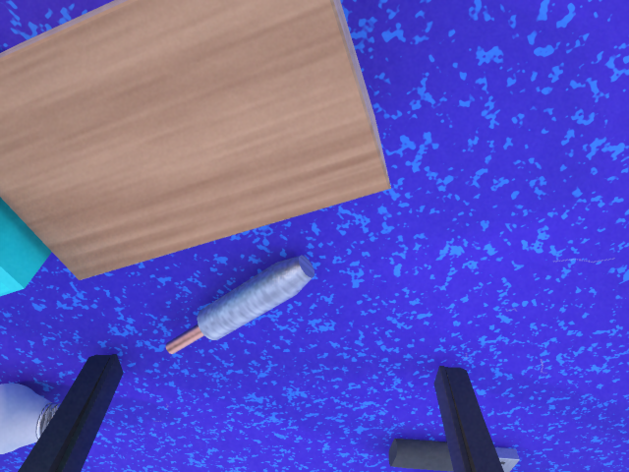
how far away is the plug at pixel (248, 301) from the camera in this shot
In inches, please. No need to be exact. 5 inches
Give the lateral move that would center the gripper on the plug at pixel (436, 455). In inches, please. No need to be exact. right 2 inches
Depth of the plug at pixel (436, 455) from the viewer in inches? No need to be exact. 7 inches
What about the block at pixel (182, 126), within 10 inches of the jaw tips? yes
From the camera, how far is the bulb in inches? No need to be exact. 6 inches
Does the bulb lie left or right of the jaws? left
